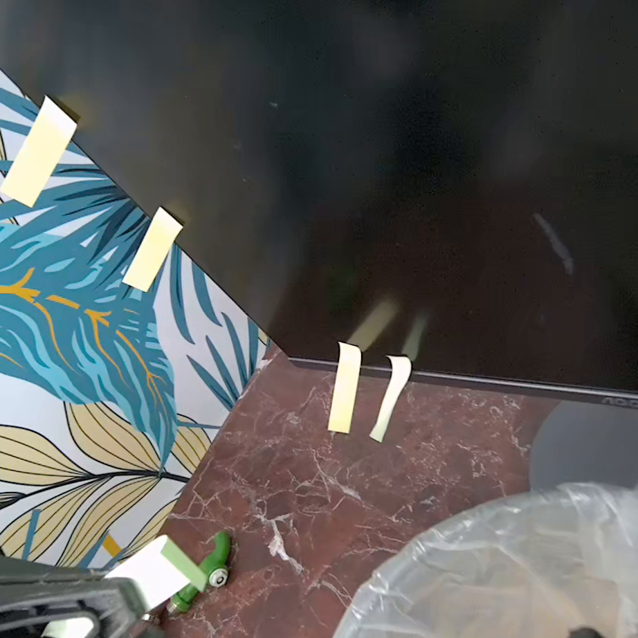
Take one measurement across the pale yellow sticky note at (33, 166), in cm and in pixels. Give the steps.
Real size: about 6.7 cm
Edges: (17, 200), (62, 110)
Apparent size = sqrt((62 - 17)^2 + (200 - 110)^2) = 101 px
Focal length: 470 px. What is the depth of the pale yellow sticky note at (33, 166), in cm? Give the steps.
Depth = focal length * real size / apparent size = 470 * 6.7 / 101 = 31.2 cm
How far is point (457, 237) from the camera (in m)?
0.243
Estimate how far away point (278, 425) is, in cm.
71.0
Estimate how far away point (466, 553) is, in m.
0.212
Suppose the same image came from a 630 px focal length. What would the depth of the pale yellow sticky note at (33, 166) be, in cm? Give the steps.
Depth = focal length * real size / apparent size = 630 * 6.7 / 101 = 41.8 cm
